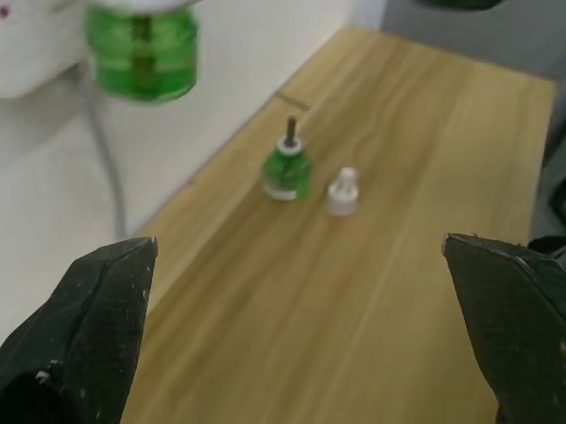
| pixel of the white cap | (341, 189) |
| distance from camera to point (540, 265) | 76 mm |
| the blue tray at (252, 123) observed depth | not in view |
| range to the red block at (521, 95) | red block not found |
